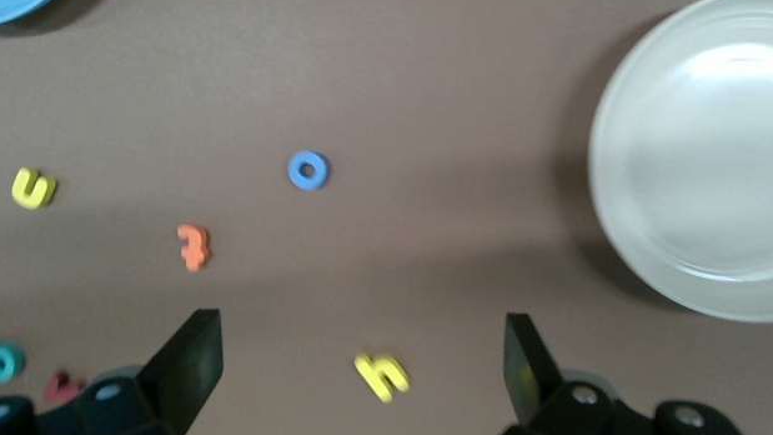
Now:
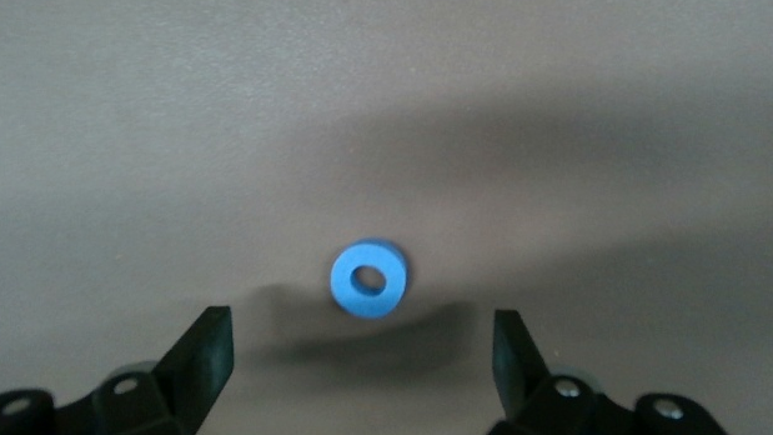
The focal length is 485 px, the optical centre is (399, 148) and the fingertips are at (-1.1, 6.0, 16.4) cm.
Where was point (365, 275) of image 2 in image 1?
[306, 168]
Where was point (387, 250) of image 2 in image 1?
[318, 157]
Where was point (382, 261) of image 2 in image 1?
[315, 162]
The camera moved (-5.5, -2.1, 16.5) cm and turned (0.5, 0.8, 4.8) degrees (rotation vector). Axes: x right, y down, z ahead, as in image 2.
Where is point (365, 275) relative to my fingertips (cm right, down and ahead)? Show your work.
Same point in image 1: (306, 168)
Lens distortion: small
With the camera's turn undone = (306, 168) rotated by (-0.5, -0.8, -4.8) degrees = (301, 180)
Disparity in y = 180 - 275 = -95 px
Pixels from centre = 180 - 148 = 32 px
Depth = (focal length * move down - pixels from centre * move ahead) / disparity = (485 * (-2.1) - 32 * 16.5) / (-95) = (-1018.5 - 528) / (-95) = -1546.5 / (-95) = 16.3 cm
Right of the camera = (x - centre x) * depth / focal length = (365 - 399) * 16.3 / 485 = -1.1 cm
Down from the camera = (y - centre y) * depth / focal length = (275 - 148) * 16.3 / 485 = 4.3 cm
Offset = (right, down, depth) - fingertips = (-1.1, 4.3, 16.3) - (-1.1, 6.0, 16.4) = (0.0, -1.7, -0.1) cm
Would the fingertips close on that exact spot? maybe
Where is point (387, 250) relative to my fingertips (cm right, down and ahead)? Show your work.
Same point in image 1: (318, 157)
Lens distortion: small
With the camera's turn undone = (318, 157) rotated by (-0.5, -0.8, -4.8) degrees = (312, 168)
Disparity in y = 168 - 250 = -82 px
Pixels from centre = 168 - 148 = 20 px
Depth = (focal length * move down - pixels from centre * move ahead) / disparity = (485 * (-2.1) - 20 * 16.5) / (-82) = (-1018.5 - 330) / (-82) = -1348.5 / (-82) = 16.4 cm
Right of the camera = (x - centre x) * depth / focal length = (387 - 399) * 16.4 / 485 = -0.4 cm
Down from the camera = (y - centre y) * depth / focal length = (250 - 148) * 16.4 / 485 = 3.4 cm
Offset = (right, down, depth) - fingertips = (-0.4, 3.4, 16.4) - (-1.1, 6.0, 16.4) = (0.7, -2.6, 0.0) cm
Would the fingertips close on that exact spot? no
